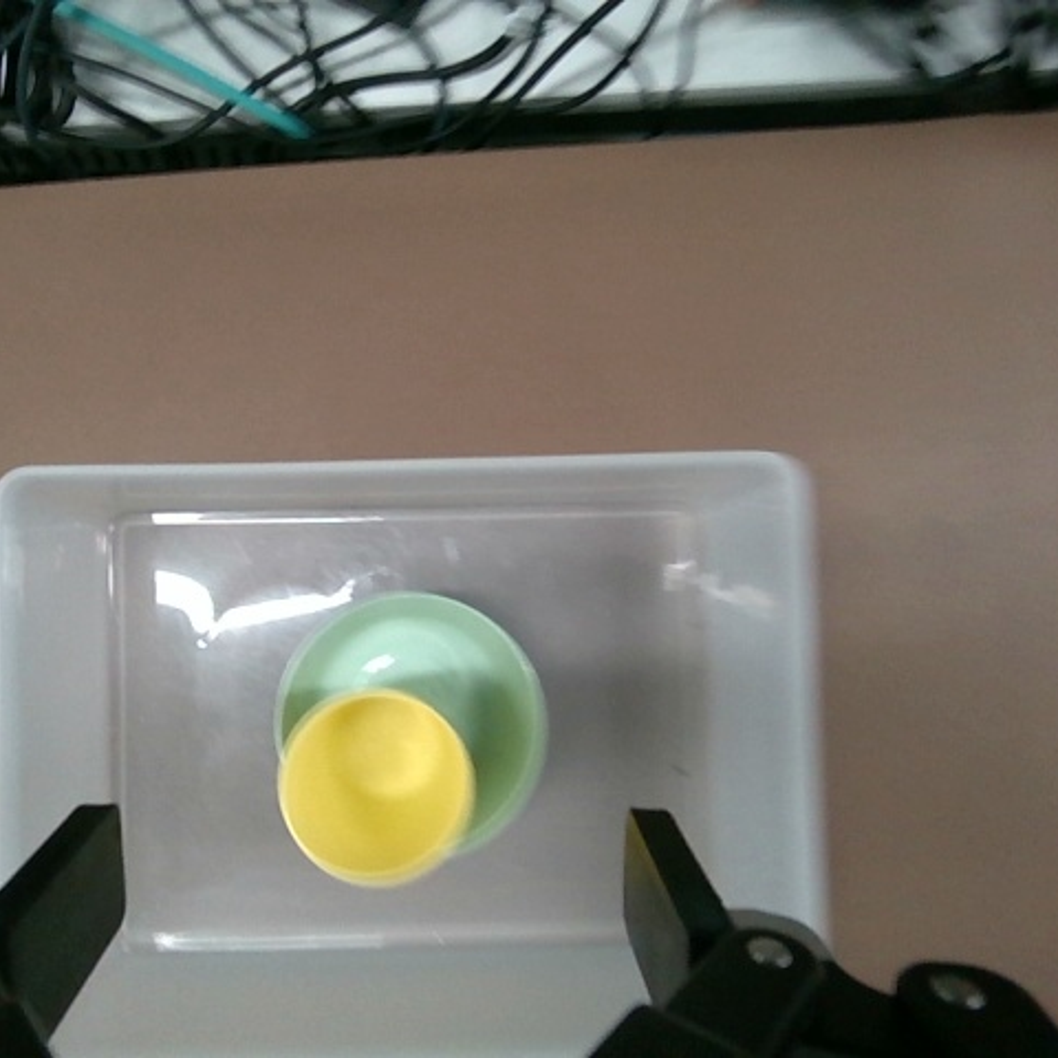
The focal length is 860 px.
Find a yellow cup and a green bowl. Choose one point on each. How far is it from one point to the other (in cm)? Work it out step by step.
Yellow cup: at (373, 772), depth ≈ 35.5 cm
Green bowl: at (424, 644), depth ≈ 42.9 cm
Gap across the image ≈ 4.9 cm
Depth gap = 42.9 − 35.5 = 7.4 cm
Distance = √(gap across the image² + depth gap²) = √(4.9² + 7.4²) = 8.9 cm
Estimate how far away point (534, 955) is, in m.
0.415
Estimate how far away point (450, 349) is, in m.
0.438
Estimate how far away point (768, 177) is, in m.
0.443
